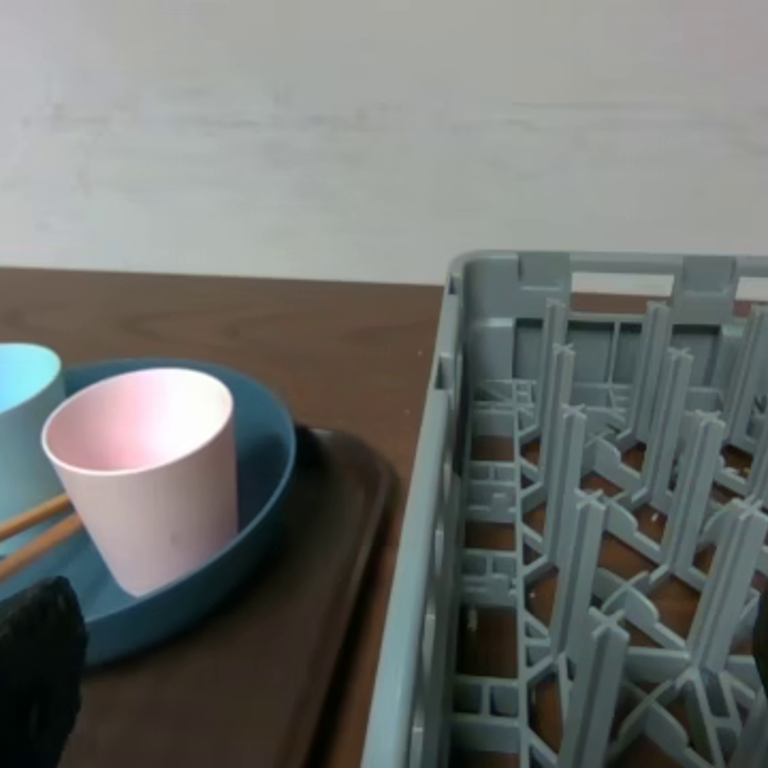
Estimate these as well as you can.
(1) In the camera's view, which way, left or right, should the pinkish-white cup be pushed to move it toward the gripper?
Solution: right
(2) Scanning the photo from its right edge to its left, does the centre come before or after the pinkish-white cup?
Solution: before
